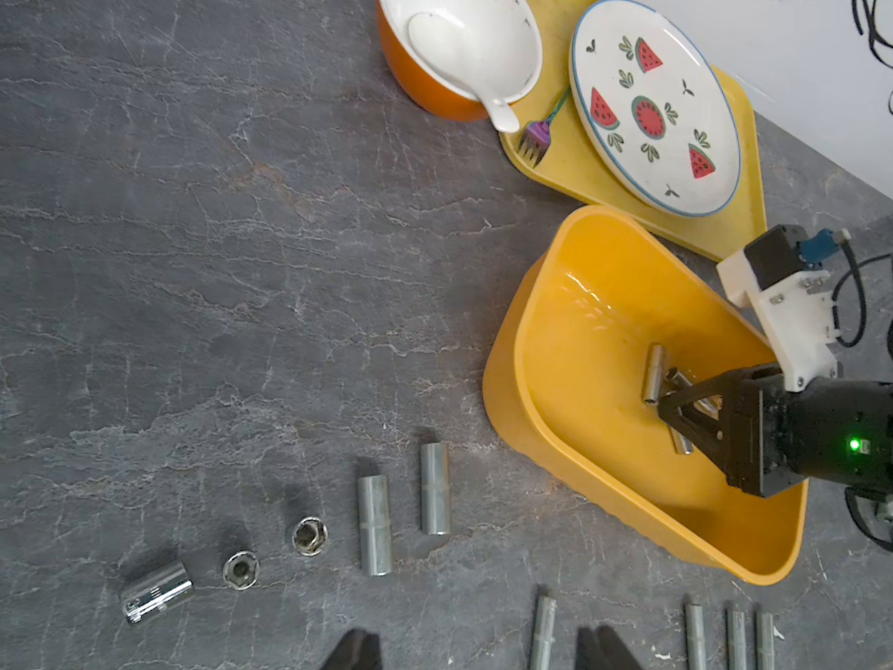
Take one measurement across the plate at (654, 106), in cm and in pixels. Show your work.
True size ≈ 20.6 cm
Edge pixels: (599, 1), (706, 215)
Size in the image = √((706 - 599)² + (215 - 1)²) = 239 px
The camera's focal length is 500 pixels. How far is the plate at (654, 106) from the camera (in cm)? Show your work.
Depth = focal length · true size / size in the image = 500 · 20.6 / 239 = 43.1 cm
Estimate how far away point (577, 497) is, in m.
0.342
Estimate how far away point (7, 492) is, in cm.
21.1
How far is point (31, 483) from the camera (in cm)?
21.6
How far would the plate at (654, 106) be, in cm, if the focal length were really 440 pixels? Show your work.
Depth = focal length · true size / size in the image = 440 · 20.6 / 239 = 37.9 cm
